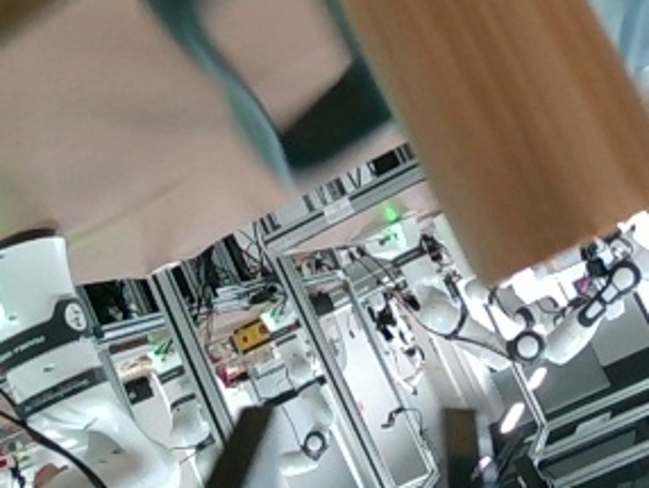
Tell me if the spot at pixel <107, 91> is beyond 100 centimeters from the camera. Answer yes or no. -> no
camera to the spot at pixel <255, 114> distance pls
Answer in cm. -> 22.5 centimeters
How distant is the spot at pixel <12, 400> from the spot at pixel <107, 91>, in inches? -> 20.5 inches
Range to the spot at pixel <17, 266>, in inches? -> 44.9 inches
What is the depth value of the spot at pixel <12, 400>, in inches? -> 45.7 inches
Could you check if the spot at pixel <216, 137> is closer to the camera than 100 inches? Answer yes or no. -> yes
